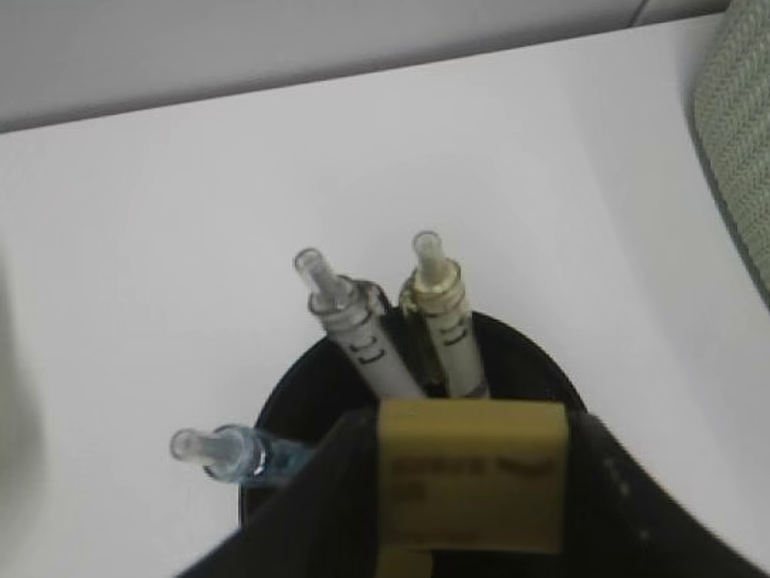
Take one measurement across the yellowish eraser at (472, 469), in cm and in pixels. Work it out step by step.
Actual size ~ 2.3 cm
Opposite edges: (471, 401), (475, 550)
Size in the image = sqrt((475 - 471)**2 + (550 - 401)**2) = 149 px
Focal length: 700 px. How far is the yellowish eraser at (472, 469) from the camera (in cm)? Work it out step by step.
Depth = focal length * actual size / size in the image = 700 * 2.3 / 149 = 10.8 cm
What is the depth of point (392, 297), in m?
0.28
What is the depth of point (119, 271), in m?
0.26
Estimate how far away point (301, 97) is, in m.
0.29
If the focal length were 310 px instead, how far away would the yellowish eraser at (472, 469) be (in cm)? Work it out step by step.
Depth = focal length * actual size / size in the image = 310 * 2.3 / 149 = 4.8 cm
